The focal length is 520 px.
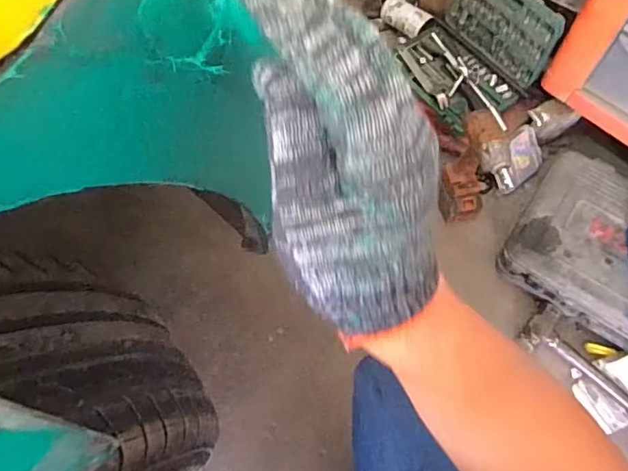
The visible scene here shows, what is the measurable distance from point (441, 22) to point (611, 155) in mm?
508

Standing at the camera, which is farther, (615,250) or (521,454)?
(615,250)

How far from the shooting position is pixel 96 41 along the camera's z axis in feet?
0.599

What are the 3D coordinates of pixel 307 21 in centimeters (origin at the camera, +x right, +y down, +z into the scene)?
(-0.2, -7.1, 17.4)

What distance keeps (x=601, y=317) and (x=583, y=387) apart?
0.135 m

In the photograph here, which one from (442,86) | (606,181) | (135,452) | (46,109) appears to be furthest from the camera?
(442,86)

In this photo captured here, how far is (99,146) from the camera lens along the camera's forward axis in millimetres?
210

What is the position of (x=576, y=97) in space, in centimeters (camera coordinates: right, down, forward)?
(55.0, -28.9, 108.7)

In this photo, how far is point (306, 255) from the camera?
0.689 feet

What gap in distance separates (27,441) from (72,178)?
0.109 meters

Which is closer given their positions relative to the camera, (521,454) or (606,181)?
(521,454)

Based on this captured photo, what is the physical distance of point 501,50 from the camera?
46.28 inches

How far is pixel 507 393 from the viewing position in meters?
0.288

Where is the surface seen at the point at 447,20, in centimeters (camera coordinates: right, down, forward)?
(32.2, -52.0, 125.8)

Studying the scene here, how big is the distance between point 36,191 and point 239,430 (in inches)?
31.95

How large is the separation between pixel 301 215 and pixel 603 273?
3.033 ft

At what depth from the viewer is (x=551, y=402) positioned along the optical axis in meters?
0.297

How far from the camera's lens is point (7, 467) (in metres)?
0.213

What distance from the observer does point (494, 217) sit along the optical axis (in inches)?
44.91

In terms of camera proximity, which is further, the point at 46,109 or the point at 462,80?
the point at 462,80

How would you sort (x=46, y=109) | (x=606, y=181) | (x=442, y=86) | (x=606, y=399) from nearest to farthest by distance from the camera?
1. (x=46, y=109)
2. (x=606, y=399)
3. (x=606, y=181)
4. (x=442, y=86)

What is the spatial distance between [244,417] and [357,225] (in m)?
0.812

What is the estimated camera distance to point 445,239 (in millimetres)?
1150
